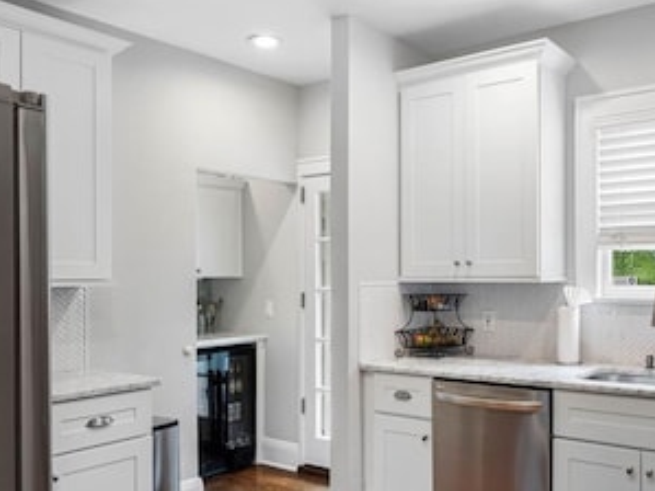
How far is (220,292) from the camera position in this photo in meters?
5.38

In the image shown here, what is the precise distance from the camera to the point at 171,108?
4.14 metres

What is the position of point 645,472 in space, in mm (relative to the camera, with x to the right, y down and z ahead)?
(1267, 912, 2422)

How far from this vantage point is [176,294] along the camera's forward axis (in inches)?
161

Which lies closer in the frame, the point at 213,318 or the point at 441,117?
the point at 441,117

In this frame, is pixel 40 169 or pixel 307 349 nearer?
pixel 40 169

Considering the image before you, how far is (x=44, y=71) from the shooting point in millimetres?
3241

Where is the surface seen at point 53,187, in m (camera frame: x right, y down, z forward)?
(-1.15, -0.25, 3.19)

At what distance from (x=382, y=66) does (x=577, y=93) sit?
107 centimetres

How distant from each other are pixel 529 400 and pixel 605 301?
74 centimetres

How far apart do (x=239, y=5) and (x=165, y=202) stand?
123cm

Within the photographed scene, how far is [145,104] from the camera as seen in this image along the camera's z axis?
402 centimetres

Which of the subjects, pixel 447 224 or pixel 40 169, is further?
pixel 447 224

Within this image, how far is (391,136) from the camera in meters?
3.67

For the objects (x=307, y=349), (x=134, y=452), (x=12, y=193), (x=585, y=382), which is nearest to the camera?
(x=12, y=193)

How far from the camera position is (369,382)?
344cm

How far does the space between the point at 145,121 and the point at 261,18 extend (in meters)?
0.92

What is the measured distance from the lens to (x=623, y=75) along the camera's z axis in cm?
311

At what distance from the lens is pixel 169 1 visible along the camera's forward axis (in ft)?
11.3

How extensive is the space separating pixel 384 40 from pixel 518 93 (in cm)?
87

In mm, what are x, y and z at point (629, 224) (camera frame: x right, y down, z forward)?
(1510, -107, 3068)

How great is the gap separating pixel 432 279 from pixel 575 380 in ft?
3.37

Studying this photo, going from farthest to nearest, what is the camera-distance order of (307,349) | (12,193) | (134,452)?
(307,349) > (134,452) > (12,193)
